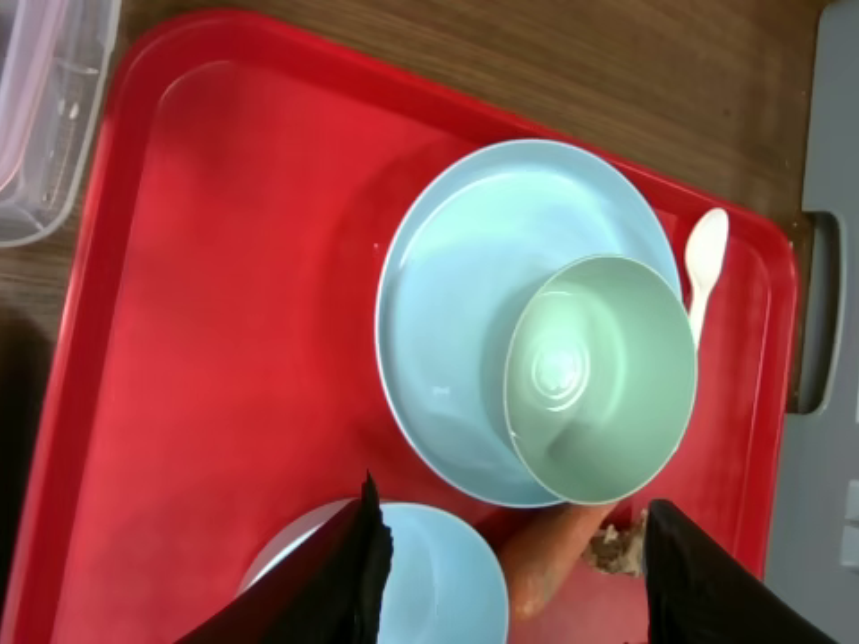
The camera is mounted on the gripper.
Hey, is the smooth pale green bowl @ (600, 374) within 0.5 metres of your fingertips right now? Write 1 for yes and 0 for no. -> 1
How far do the arm's fingertips sit from the white plastic spoon? Tell me briefly. -> 0.310 metres from the fingertips.
